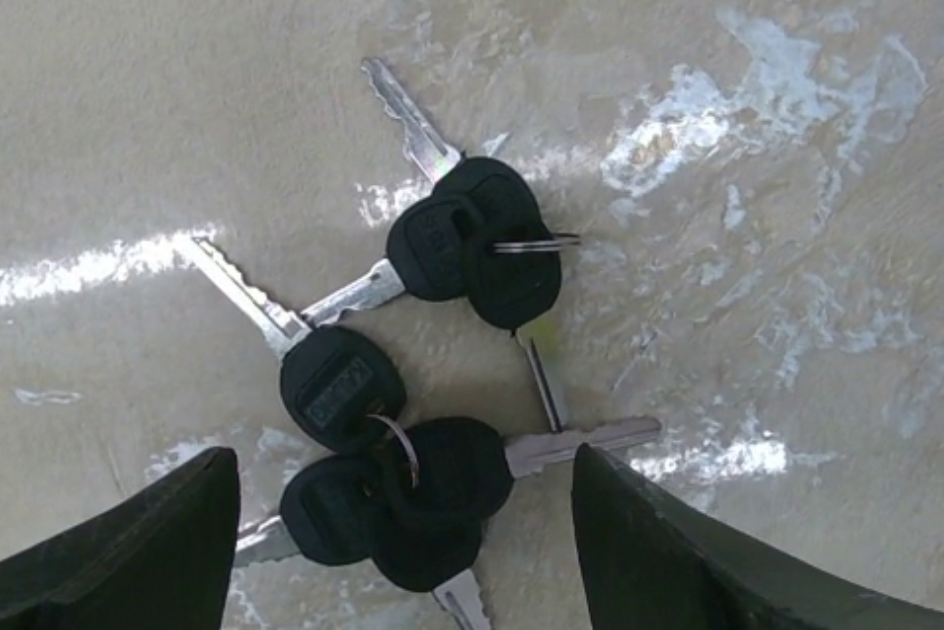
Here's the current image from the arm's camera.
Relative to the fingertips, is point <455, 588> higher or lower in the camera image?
Point <455, 588> is lower in the camera image.
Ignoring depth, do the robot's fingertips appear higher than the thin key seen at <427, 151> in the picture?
No.
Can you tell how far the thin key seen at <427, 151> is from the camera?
Roughly 17.3 cm.
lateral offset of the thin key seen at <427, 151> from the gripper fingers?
0.5 cm right, more or less.
